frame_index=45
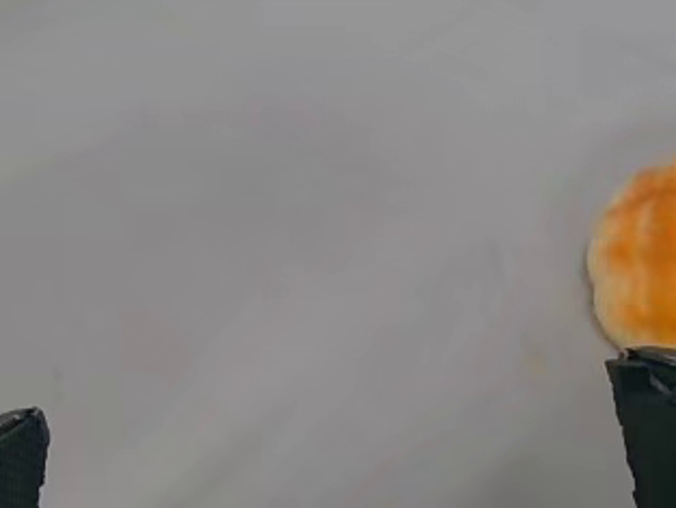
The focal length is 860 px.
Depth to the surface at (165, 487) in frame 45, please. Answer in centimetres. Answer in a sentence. The estimated depth of the surface at (165, 487) in frame 45 from the camera is 18.2 centimetres.
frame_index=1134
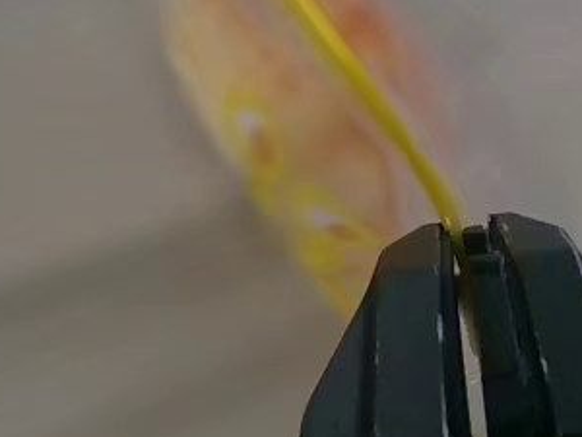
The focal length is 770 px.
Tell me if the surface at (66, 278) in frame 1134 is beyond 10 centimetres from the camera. Yes
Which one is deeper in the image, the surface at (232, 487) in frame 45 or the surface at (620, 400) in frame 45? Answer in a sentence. Between the surface at (232, 487) in frame 45 and the surface at (620, 400) in frame 45, the one that lies farther from the camera is the surface at (232, 487) in frame 45.
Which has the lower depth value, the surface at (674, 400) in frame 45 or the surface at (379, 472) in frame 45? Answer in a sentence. Looking at the surface at (674, 400) in frame 45 and the surface at (379, 472) in frame 45, the camera sits closer to the surface at (674, 400) in frame 45.
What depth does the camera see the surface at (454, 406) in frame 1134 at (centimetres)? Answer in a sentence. From where the picture was taken, the surface at (454, 406) in frame 1134 is about 6.6 centimetres away.
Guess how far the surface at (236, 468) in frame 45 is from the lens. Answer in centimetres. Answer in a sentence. The surface at (236, 468) in frame 45 is at a depth of 18.7 centimetres.
